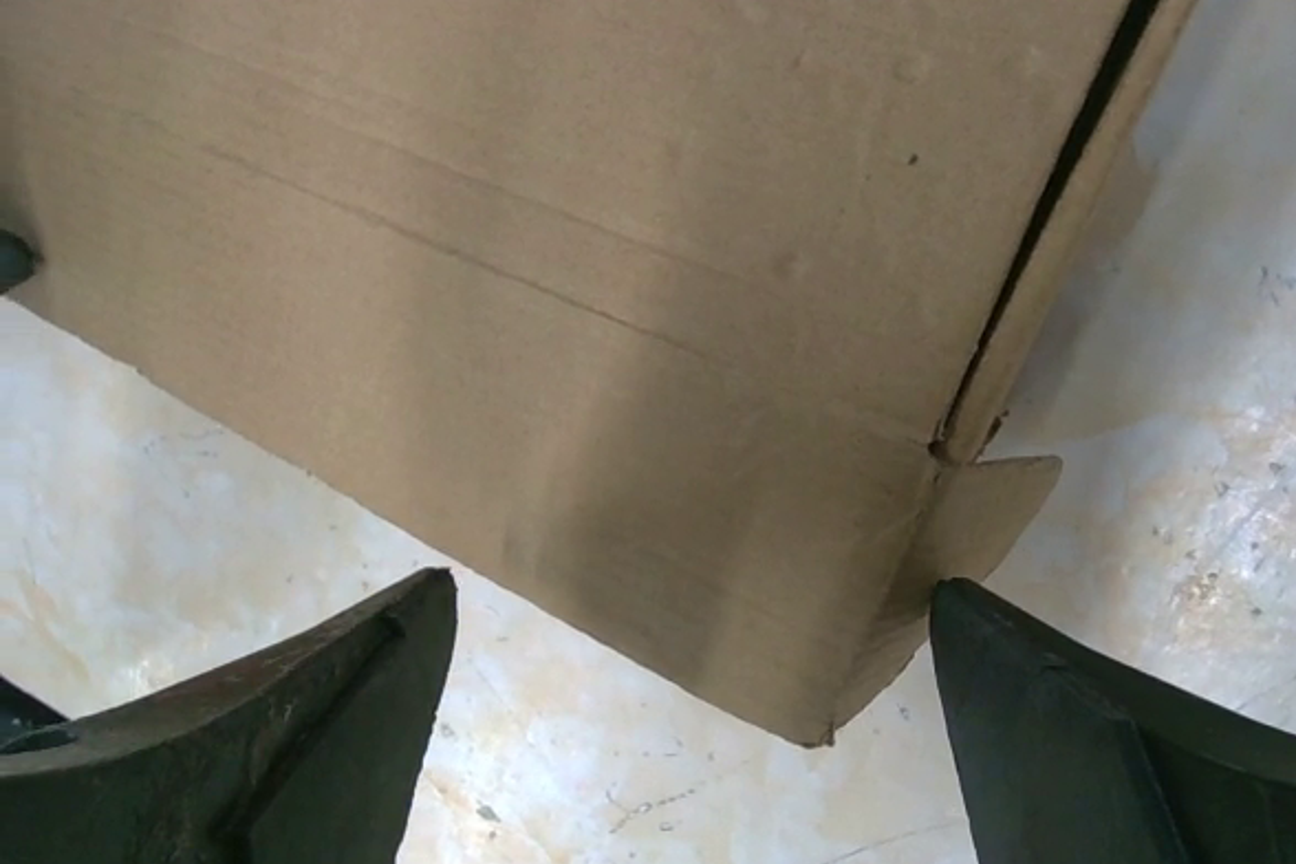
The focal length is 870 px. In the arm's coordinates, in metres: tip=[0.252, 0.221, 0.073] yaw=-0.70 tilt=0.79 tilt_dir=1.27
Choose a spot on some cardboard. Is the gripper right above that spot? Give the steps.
Cardboard: at (605, 258)
Going straight down, the gripper lands at: (683, 602)
Gap right in the image ≈ -0.011 m
Gap up in the image ≈ 0.058 m
Image right, in the arm's axes = (cos(yaw), sin(yaw)) = (cos(-0.70), sin(-0.70)) = (0.765, -0.644)
Image up, in the arm's axes = (-sin(yaw), cos(yaw)) = (0.644, 0.765)
Move = gap right × image right + gap up × image up = -0.011 × (0.765, -0.644) + 0.058 × (0.644, 0.765) = (0.029, 0.051) m
Goal = tip + move = (0.252, 0.221) + (0.029, 0.051) = (0.281, 0.272) m
Distance to move = √(0.029² + 0.051²) = 0.059 m
Lined up (within 0.02 m)? 0.059 ≥ 0.02, so no
